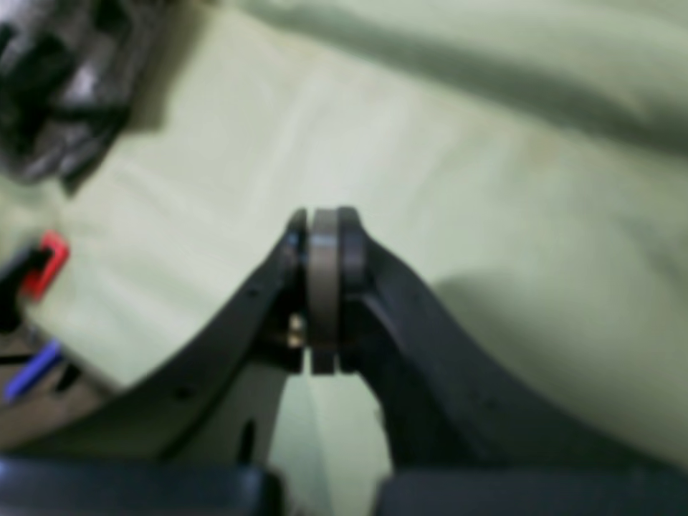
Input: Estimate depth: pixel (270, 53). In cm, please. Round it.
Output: 20 centimeters.
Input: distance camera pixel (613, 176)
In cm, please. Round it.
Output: 15 centimeters.
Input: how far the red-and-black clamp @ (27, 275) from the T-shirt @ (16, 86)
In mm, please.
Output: 104 millimeters.
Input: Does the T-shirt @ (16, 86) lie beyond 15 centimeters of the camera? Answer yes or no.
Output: Yes.
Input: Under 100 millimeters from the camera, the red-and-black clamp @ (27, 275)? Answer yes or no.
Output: No.
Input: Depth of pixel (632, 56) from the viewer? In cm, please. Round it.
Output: 15 centimeters.
